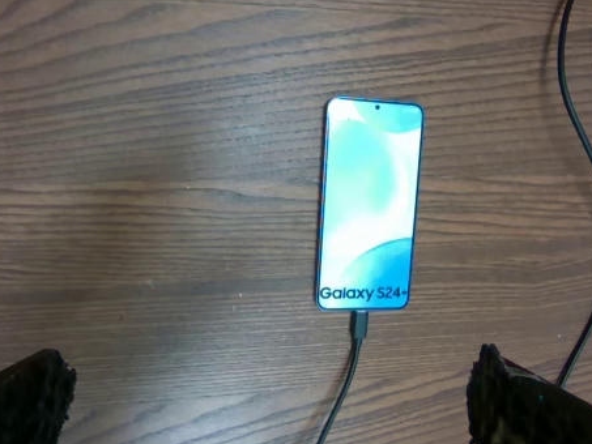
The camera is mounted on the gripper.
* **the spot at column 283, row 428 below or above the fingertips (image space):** below
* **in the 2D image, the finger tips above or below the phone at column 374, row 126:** below
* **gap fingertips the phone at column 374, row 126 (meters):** 0.251
